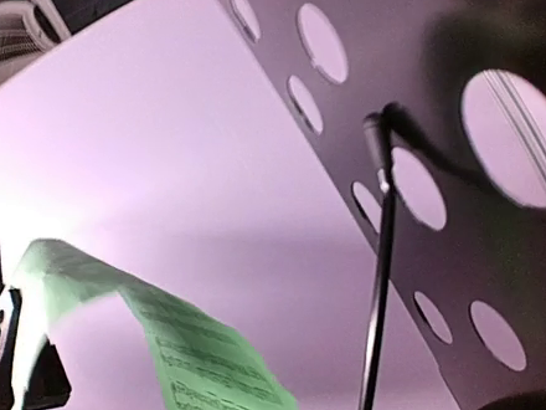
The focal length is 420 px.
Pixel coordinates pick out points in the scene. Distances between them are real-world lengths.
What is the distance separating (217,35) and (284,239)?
0.296 meters

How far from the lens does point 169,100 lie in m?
0.538

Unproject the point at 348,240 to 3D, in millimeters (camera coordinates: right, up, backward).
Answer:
(98, -46, -542)

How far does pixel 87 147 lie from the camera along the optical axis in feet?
1.710

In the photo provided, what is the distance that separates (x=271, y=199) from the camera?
540 mm

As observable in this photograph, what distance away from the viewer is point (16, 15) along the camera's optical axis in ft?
5.491

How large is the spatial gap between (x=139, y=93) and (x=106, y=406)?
0.416m

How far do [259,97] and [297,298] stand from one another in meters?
0.269

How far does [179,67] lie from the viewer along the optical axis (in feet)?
1.787

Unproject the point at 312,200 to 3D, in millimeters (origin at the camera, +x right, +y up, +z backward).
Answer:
(51, 6, -545)

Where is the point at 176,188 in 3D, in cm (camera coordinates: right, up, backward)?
(-12.2, 2.1, -52.7)

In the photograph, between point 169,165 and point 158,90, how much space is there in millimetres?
106

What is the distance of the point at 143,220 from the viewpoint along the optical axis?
0.517 metres

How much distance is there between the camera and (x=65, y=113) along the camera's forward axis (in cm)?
52.5

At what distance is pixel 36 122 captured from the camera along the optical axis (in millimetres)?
521

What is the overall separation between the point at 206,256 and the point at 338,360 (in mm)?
219

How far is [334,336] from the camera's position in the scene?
0.527 meters

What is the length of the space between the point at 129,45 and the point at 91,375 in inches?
17.64

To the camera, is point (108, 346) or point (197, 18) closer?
point (108, 346)

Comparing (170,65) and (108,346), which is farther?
(170,65)
